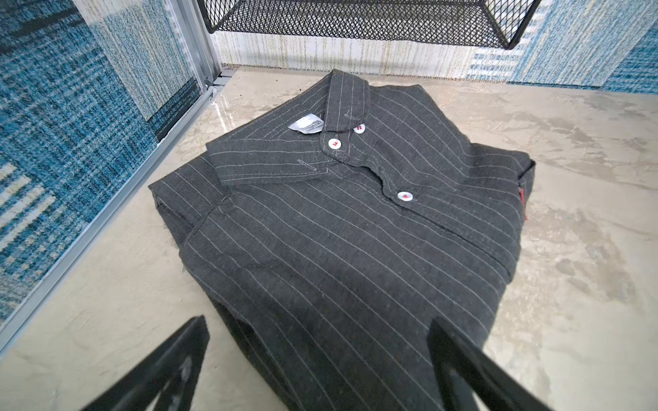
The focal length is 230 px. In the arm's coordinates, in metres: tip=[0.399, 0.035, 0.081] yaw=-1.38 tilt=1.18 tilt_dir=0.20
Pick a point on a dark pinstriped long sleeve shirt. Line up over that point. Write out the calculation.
Dark pinstriped long sleeve shirt: pixel (355, 231)
Going straight down, the gripper lands at: (316, 352)
Gap right in the image ~ 0.028 m
Gap up in the image ~ 0.067 m
Image right, in the arm's axes = (cos(yaw), sin(yaw)) = (cos(-1.38), sin(-1.38)) = (0.190, -0.982)
Image up, in the arm's axes = (-sin(yaw), cos(yaw)) = (0.982, 0.190)
Move = gap right * image right + gap up * image up = 0.028 * (0.190, -0.982) + 0.067 * (0.982, 0.190) = (0.071, -0.015) m
Goal = tip + move = (0.399, 0.035) + (0.071, -0.015) = (0.470, 0.020) m
Distance to move = sqrt(0.071**2 + (-0.015)**2) = 0.073 m
Lined up before the move (within 0.02 m)? 0.073 >= 0.02, so no
